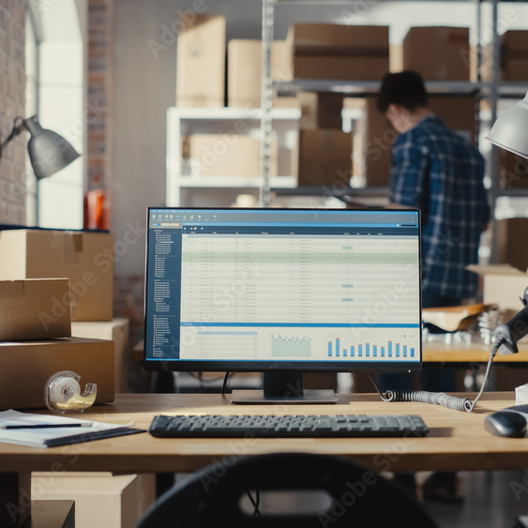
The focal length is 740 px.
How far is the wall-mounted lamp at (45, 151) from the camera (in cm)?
234.6
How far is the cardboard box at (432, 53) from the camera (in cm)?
356.2
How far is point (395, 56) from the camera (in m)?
4.06
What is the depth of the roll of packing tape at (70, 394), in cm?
139.9
